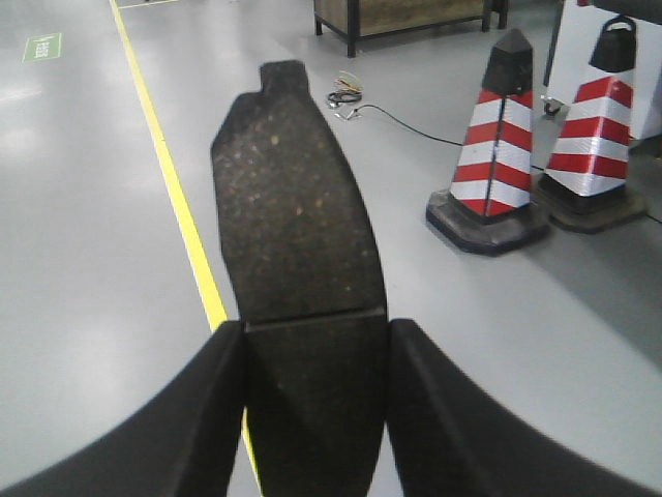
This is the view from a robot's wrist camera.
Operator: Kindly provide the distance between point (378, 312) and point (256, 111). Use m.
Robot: 0.05
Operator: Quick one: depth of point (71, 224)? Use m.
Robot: 1.97
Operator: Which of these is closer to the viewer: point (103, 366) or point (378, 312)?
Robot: point (378, 312)
